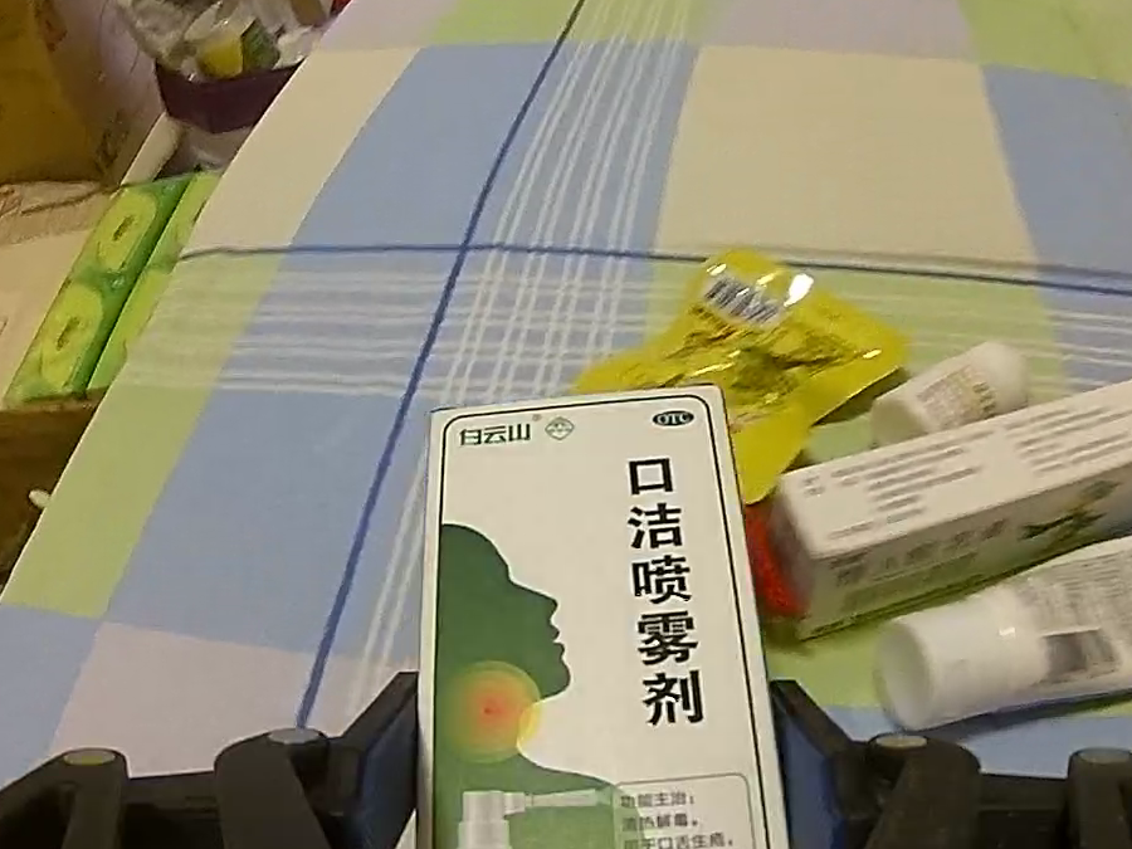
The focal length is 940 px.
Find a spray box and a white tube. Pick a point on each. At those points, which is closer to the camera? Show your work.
Spray box: pixel (600, 756), depth ~ 12.8 cm
White tube: pixel (1131, 614), depth ~ 21.1 cm
Compare the depths: 12.8 < 21.1
Closer: spray box
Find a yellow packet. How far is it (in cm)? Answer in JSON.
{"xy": [761, 330], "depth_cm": 29.0}
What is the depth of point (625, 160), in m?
0.370
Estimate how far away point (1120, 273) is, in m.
0.312
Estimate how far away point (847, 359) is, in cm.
27.9
